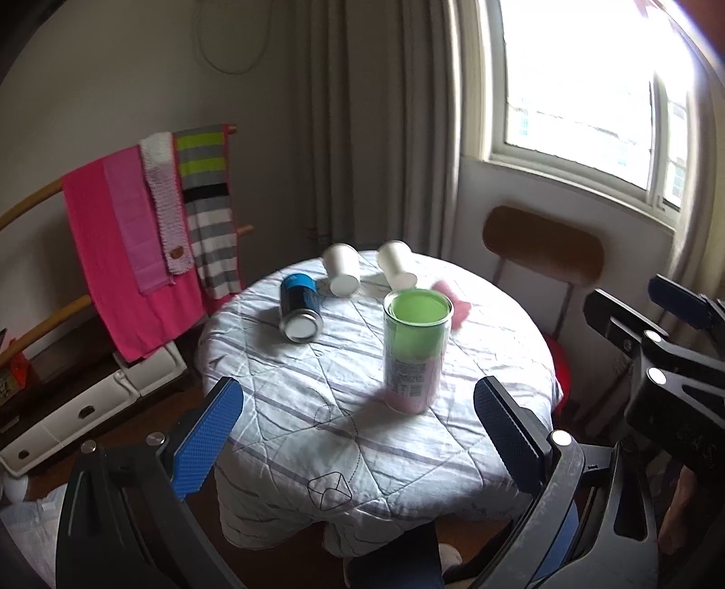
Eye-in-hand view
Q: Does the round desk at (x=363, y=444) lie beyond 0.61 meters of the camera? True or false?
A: False.
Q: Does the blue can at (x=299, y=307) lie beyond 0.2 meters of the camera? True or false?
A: True.
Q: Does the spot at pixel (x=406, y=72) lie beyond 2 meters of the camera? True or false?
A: False.
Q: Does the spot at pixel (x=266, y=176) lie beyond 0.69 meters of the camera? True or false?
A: True.
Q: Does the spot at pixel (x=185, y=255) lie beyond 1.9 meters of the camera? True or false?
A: False.
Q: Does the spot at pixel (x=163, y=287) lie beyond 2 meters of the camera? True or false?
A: False.
